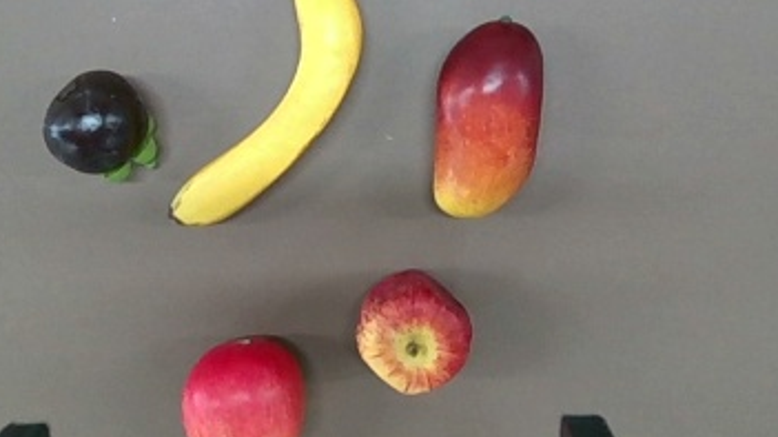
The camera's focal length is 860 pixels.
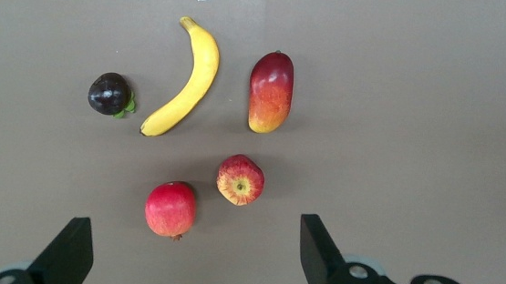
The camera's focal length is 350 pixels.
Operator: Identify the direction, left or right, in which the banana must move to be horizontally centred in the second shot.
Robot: right
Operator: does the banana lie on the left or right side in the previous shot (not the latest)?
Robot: left
